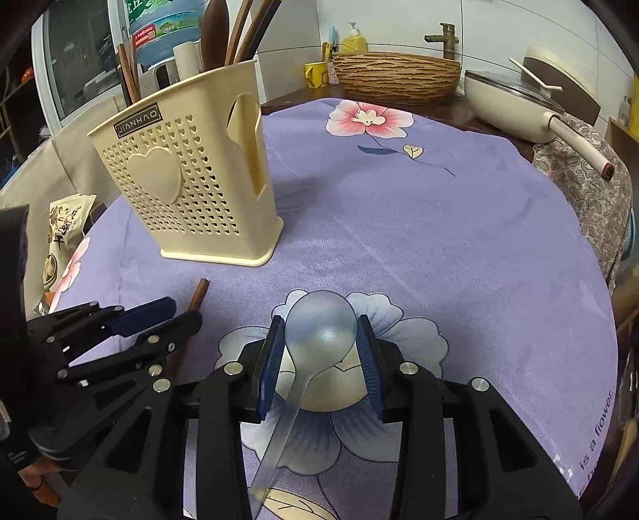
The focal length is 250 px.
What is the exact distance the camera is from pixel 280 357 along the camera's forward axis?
0.342 ft

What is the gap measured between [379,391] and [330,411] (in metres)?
0.069

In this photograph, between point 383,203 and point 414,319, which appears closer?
point 414,319

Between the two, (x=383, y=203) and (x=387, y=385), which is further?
(x=383, y=203)

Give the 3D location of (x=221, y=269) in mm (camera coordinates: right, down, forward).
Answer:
(-86, 10, 205)

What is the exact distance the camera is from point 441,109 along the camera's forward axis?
0.501 meters

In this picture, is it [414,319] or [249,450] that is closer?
[249,450]

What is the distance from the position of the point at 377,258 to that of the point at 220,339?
13.6cm

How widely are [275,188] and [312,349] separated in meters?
0.210

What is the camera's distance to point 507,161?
0.263m

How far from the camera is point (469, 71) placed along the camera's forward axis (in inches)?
14.64

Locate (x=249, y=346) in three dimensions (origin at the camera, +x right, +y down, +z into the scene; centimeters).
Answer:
(-2.9, 3.7, 9.6)

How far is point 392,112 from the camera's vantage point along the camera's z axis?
380 millimetres

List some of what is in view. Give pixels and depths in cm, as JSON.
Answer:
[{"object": "translucent bluish spoon", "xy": [319, 332], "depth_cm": 12.4}]

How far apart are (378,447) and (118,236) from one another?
383 millimetres

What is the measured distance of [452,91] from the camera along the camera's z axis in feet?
1.600

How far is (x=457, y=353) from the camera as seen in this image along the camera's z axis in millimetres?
131

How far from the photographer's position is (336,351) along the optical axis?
119 millimetres
